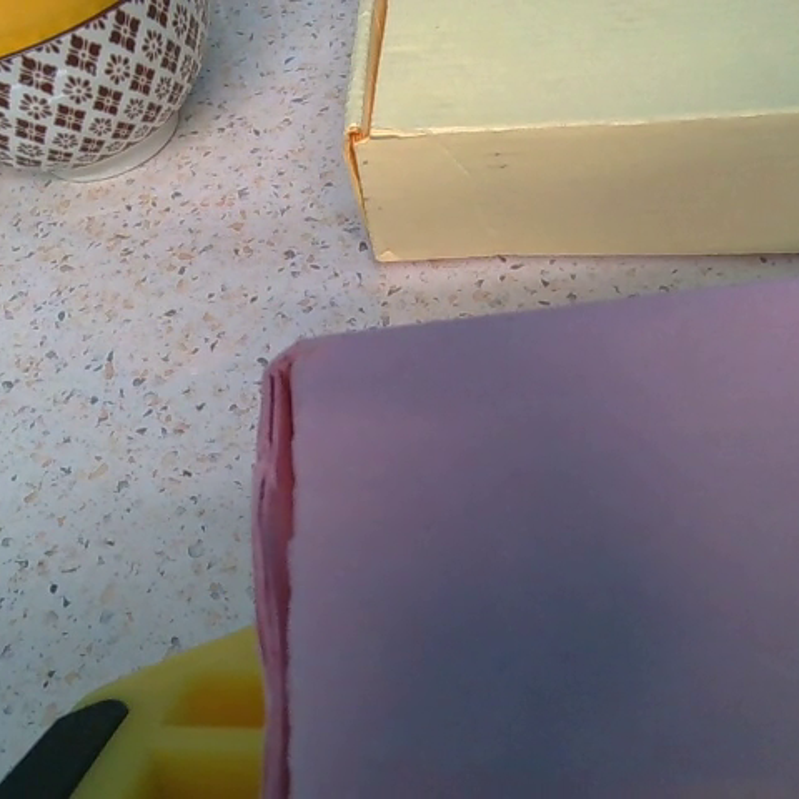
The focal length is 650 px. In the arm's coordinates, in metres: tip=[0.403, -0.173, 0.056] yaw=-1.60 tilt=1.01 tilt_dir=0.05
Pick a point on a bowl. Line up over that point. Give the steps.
Bowl: pixel (79, 107)
Spot straight below the gripper: (366, 636)
Gap right in the picture ≈ -0.081 m
Gap up in the picture ≈ 0.141 m
Picture right, in the arm's axes = (cos(yaw), sin(yaw)) = (cos(-1.60), sin(-1.60)) = (-0.029, -1.000)
Picture up, in the arm's axes = (-sin(yaw), cos(yaw)) = (1.000, -0.029)
Move = gap right × picture right + gap up × picture up = -0.081 × (-0.029, -1.000) + 0.141 × (1.000, -0.029) = (0.143, 0.077) m
Goal = tip + move = (0.403, -0.173) + (0.143, 0.077) = (0.546, -0.096) m
Length of the move = √(0.143² + 0.077²) = 0.162 m
Already lined up (within 0.02 m)? 0.162 ≥ 0.02, so no
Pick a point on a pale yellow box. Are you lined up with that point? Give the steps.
Pale yellow box: pixel (518, 125)
Spot straight below the gripper: (366, 636)
Gap right in the picture ≈ 0.034 m
Gap up in the picture ≈ 0.109 m
Picture right, in the arm's axes = (cos(yaw), sin(yaw)) = (cos(-1.60), sin(-1.60)) = (-0.029, -1.000)
Picture up, in the arm's axes = (-sin(yaw), cos(yaw)) = (1.000, -0.029)
Move = gap right × picture right + gap up × picture up = 0.034 × (-0.029, -1.000) + 0.109 × (1.000, -0.029) = (0.108, -0.037) m
Goal = tip + move = (0.403, -0.173) + (0.108, -0.037) = (0.511, -0.210) m
Length of the move = √(0.108² + (-0.037)²) = 0.114 m
Lined up (within 0.02 m)? 0.114 ≥ 0.02, so no
